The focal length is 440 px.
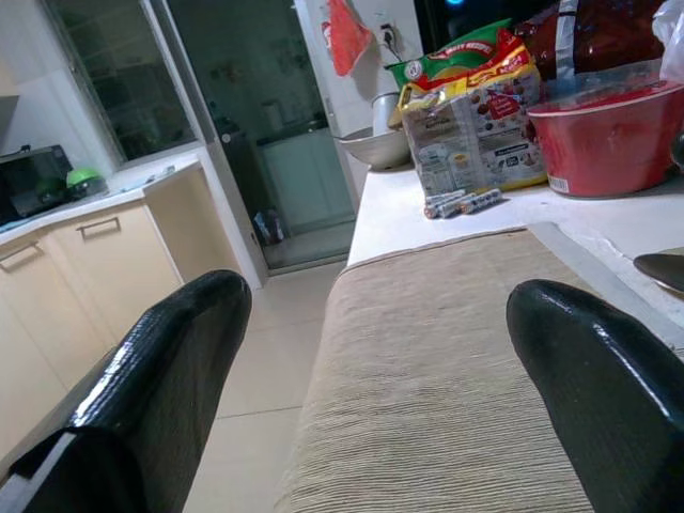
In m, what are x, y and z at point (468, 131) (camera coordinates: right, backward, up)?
(0.130, -0.463, 0.132)

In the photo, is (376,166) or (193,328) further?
(376,166)

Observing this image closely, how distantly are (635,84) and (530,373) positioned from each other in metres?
0.398

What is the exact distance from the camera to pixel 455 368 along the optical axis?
0.763 ft

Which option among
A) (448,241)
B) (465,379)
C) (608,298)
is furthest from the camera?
(448,241)

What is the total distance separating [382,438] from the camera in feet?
0.658

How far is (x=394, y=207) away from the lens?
0.530 m

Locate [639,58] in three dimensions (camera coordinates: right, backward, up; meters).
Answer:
(0.287, -0.421, 0.194)

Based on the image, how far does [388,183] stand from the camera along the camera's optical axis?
65.5cm

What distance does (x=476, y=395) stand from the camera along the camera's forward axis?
0.210 meters

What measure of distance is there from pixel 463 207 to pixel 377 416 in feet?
0.944

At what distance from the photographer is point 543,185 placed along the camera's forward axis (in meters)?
0.465

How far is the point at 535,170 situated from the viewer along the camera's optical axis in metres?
0.460

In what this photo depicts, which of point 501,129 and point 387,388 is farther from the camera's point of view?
point 501,129

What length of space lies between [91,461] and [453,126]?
46.7cm

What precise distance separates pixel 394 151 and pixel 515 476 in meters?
0.589

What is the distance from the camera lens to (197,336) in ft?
0.245

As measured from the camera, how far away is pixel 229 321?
0.306 feet

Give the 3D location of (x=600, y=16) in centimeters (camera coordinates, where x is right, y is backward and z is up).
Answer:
(25.9, -43.9, 24.4)

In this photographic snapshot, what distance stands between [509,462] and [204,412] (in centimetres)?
14.0

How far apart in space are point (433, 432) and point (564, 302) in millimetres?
137

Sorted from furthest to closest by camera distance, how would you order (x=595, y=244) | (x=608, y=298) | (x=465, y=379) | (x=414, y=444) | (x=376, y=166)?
1. (x=376, y=166)
2. (x=595, y=244)
3. (x=608, y=298)
4. (x=465, y=379)
5. (x=414, y=444)

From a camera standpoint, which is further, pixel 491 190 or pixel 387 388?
pixel 491 190
